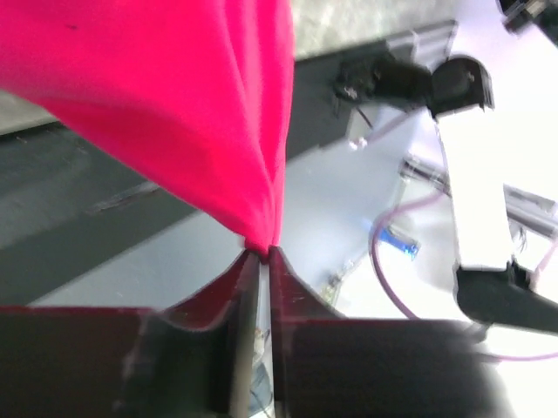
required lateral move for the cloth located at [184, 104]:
Left
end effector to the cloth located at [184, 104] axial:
61mm
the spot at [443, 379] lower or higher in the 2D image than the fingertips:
Lower
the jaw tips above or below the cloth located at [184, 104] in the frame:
Below
